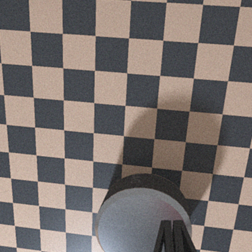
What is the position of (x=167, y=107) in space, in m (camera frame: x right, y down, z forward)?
(0.037, -0.017, 0.195)

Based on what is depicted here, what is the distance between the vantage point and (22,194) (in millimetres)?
243

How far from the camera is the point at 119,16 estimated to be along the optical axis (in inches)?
7.19

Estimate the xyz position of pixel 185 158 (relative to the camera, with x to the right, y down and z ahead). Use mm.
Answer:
(56, 30, 204)

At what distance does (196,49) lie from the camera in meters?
0.179

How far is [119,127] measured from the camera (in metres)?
0.207

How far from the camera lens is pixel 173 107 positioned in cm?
19.4

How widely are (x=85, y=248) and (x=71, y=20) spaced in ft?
0.752

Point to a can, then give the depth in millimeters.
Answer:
(138, 215), 187 millimeters

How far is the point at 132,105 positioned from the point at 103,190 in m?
0.092

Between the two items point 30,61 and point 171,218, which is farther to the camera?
point 30,61

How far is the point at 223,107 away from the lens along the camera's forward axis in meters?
0.187

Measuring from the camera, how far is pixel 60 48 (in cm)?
19.8

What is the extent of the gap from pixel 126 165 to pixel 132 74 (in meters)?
0.086

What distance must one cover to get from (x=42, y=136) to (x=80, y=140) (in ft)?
0.122

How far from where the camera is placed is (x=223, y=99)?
185 mm
